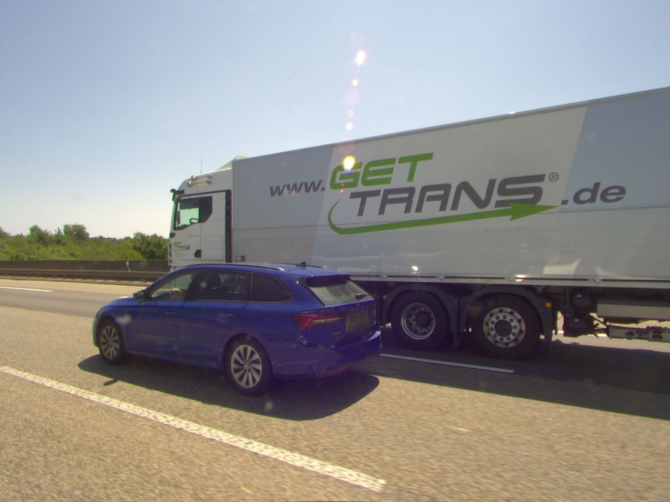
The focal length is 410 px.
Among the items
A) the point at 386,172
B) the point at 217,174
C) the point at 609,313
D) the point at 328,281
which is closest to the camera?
the point at 328,281

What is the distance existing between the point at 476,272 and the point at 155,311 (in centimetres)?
488

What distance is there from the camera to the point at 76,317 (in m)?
10.7

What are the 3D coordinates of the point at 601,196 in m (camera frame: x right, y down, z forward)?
(3.62, -0.71, 5.64)

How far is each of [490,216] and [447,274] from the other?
1.08m

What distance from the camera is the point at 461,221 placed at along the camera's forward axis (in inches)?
258

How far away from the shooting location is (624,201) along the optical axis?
552 centimetres

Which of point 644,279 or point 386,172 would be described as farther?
point 386,172

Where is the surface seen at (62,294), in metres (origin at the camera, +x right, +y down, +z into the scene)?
(-11.63, 1.78, 17.33)

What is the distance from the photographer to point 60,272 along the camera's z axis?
28.9 meters

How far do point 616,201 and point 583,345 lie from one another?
2982mm

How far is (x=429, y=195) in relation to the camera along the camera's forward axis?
6.85 metres

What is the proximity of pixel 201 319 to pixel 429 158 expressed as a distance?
14.4 feet

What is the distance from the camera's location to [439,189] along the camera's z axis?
266 inches

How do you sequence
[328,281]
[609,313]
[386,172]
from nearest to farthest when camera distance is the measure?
1. [328,281]
2. [609,313]
3. [386,172]

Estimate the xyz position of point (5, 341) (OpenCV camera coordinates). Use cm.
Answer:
(-611, 162, 750)

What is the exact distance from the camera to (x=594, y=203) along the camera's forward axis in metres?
5.69

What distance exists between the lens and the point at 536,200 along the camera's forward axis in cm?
604

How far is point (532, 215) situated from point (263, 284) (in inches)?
159

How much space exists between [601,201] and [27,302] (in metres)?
16.8

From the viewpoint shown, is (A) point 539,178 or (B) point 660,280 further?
(A) point 539,178

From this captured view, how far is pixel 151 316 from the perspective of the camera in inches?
213

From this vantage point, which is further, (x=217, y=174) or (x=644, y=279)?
(x=217, y=174)
